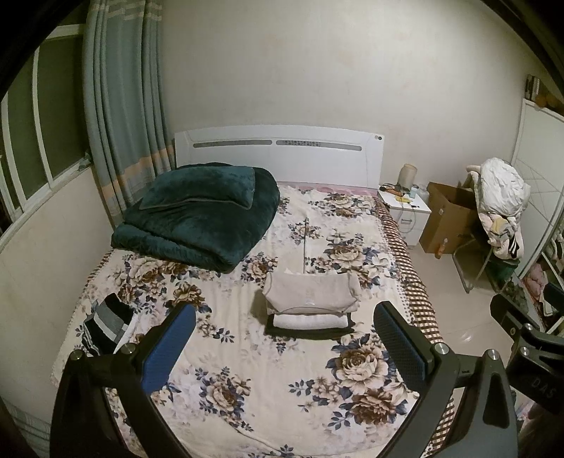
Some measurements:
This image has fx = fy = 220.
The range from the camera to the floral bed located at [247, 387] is 574 millimeters.
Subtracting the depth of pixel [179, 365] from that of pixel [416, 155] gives 1047 millimeters.
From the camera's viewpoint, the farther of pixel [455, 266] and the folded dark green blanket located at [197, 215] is pixel [455, 266].
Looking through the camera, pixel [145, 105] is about 1197 millimeters away.
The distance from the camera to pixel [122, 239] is 995 millimeters.
